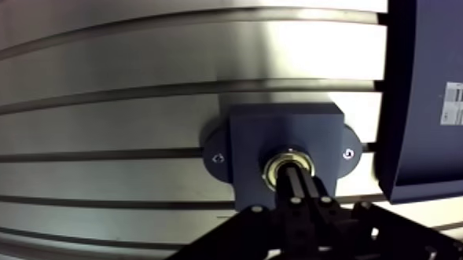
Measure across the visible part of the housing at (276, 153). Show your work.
Actual span ≈ 11.8 cm
Edges: (204, 161), (362, 145)
Apparent span = √((362 − 204)² + (161 − 145)²) = 159 px
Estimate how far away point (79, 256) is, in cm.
28.5
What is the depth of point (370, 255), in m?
0.090
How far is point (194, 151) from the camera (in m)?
0.233
